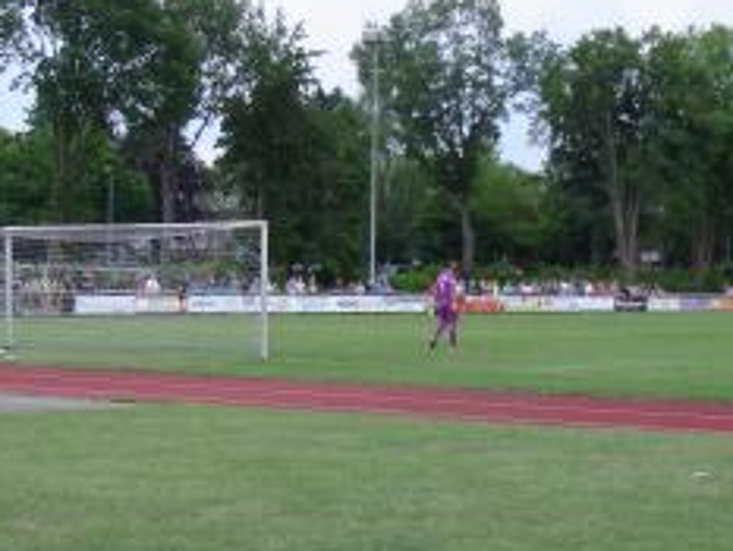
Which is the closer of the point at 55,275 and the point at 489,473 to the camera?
the point at 489,473

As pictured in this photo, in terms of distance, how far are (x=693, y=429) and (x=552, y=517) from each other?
720 cm

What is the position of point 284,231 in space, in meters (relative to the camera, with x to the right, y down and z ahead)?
(-4.23, -2.27, 80.17)

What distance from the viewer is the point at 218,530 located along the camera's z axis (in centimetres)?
1047

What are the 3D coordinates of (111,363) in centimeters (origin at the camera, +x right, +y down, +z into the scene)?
(-495, 173, 3009)

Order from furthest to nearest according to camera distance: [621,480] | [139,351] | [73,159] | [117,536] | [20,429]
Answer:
[73,159], [139,351], [20,429], [621,480], [117,536]

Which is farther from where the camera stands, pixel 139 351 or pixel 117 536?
pixel 139 351

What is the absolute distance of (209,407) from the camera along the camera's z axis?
67.5 feet

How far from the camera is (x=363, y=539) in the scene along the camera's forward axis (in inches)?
394

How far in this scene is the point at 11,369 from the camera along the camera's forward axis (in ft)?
94.9

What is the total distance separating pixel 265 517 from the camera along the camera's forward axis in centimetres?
1099

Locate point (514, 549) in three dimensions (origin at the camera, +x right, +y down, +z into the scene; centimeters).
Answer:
(95, 176, 966)

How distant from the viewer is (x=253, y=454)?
48.7 feet

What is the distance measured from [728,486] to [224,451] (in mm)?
5158

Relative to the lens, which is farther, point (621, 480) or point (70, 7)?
point (70, 7)

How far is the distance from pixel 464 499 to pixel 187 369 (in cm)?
1716

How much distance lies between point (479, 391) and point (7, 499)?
12478mm

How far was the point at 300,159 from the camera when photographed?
262 feet

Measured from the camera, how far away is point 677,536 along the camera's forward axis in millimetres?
10063

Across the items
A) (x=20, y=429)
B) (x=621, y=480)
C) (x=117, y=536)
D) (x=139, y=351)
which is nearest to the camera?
(x=117, y=536)

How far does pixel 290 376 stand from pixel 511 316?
115ft

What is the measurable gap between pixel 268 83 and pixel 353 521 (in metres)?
69.8

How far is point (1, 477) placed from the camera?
43.5 ft
